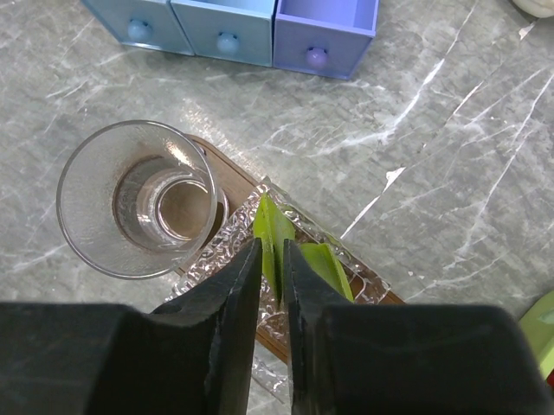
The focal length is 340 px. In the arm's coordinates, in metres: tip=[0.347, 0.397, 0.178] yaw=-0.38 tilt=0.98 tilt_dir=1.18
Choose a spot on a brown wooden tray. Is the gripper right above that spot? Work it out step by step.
Brown wooden tray: pixel (237, 183)
Going straight down, the gripper lands at: (271, 247)
Gap right in the picture ≈ -0.034 m
Gap up in the picture ≈ 0.052 m
Picture right, in the arm's axes = (cos(yaw), sin(yaw)) = (cos(-0.38), sin(-0.38)) = (0.929, -0.371)
Picture up, in the arm's axes = (-sin(yaw), cos(yaw)) = (0.371, 0.929)
Move = gap right · picture right + gap up · picture up = -0.034 · (0.929, -0.371) + 0.052 · (0.371, 0.929) = (-0.012, 0.061) m
New position = tip + move = (0.347, 0.397) + (-0.012, 0.061) = (0.335, 0.458) m
Distance to move = √((-0.012)² + 0.061²) = 0.062 m
Lined up (within 0.02 m)? 0.062 ≥ 0.02, so no
